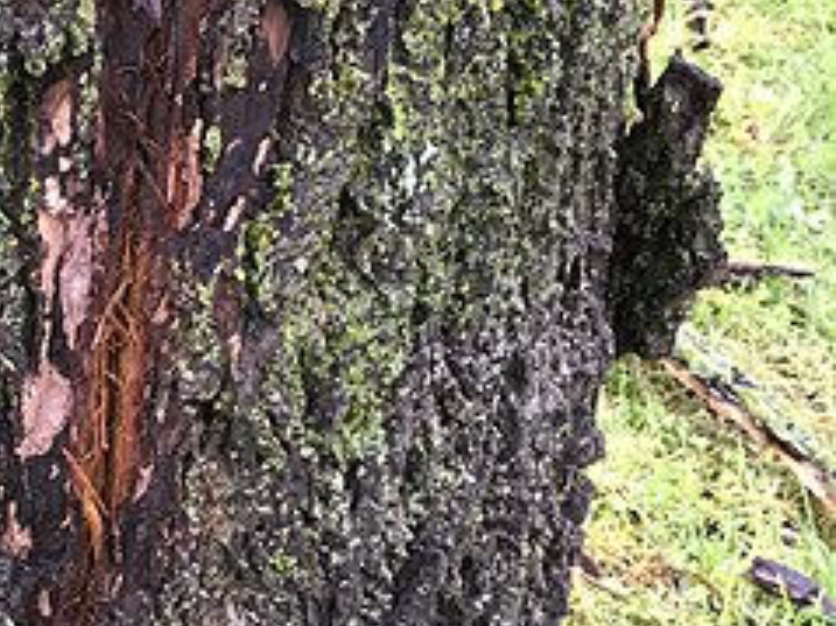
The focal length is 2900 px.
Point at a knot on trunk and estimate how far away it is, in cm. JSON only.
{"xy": [662, 211], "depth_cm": 144.1}
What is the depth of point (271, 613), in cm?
135.5
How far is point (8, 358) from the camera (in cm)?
127.9
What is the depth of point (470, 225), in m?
1.317
